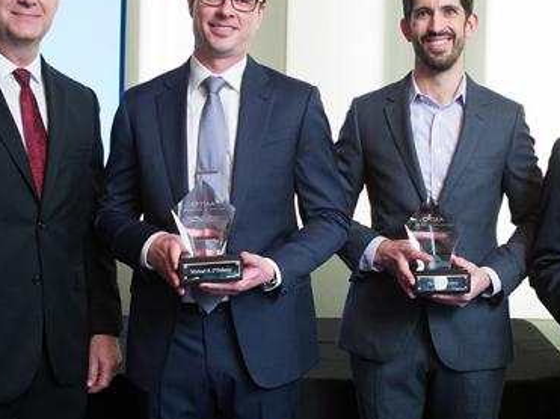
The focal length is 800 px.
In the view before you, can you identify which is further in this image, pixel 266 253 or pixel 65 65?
pixel 65 65

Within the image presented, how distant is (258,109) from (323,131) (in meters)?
0.20

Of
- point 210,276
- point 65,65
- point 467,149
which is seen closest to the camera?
point 210,276

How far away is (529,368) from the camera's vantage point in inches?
114

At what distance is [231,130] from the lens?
2.14m

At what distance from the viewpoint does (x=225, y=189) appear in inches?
82.2

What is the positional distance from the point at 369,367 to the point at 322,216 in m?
0.47

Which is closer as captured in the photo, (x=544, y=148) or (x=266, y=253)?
(x=266, y=253)

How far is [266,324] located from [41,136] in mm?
752

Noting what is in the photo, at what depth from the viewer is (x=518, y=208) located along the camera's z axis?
232 centimetres

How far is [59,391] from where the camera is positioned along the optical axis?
2079 millimetres

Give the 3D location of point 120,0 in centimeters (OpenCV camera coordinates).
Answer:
(-85, -112, 430)

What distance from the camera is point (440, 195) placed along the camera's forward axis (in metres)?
2.27

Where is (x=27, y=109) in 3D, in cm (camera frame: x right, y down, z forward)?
(-64, -26, 209)

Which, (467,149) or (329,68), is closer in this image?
(467,149)

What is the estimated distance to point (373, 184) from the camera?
240cm

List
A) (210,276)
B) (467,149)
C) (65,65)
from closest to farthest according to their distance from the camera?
1. (210,276)
2. (467,149)
3. (65,65)

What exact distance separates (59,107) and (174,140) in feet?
1.04

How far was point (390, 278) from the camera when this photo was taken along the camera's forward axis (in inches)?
92.5

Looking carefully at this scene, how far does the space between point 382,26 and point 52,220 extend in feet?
9.81

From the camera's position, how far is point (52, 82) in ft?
7.10

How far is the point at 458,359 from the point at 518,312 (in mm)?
2584

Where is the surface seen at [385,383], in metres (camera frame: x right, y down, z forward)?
(0.30, 0.49, 2.27)
